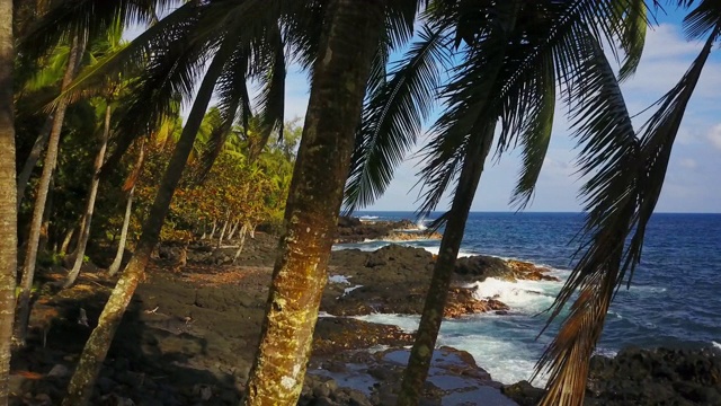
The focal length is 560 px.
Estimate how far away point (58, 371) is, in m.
7.520
